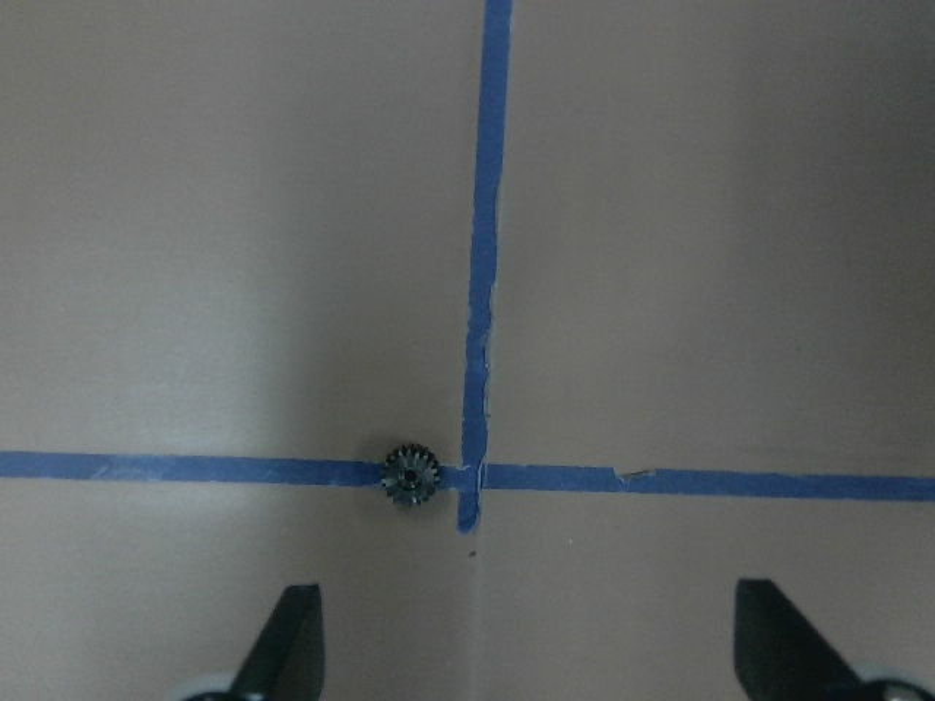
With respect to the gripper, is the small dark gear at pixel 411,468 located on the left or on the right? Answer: Left, judging by the image.
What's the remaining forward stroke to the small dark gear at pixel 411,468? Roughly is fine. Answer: The small dark gear at pixel 411,468: 0.09 meters.
